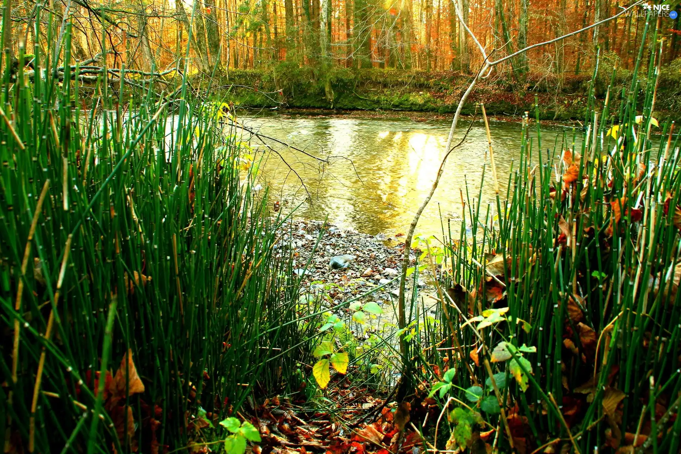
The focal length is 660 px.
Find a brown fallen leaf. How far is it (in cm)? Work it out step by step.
Position in the image: (125, 382)
Opposite edges: (114, 404), (131, 350)
Size in pixels = sqrt((131 - 114)^2 + (404 - 350)^2) = 57 px
Real size: about 10.0 cm
Depth = focal length * real size / size in pixels = 660 * 10.0 / 57 = 115.8 cm
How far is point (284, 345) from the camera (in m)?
1.61
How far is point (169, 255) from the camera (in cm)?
123.7
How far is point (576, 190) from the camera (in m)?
1.34
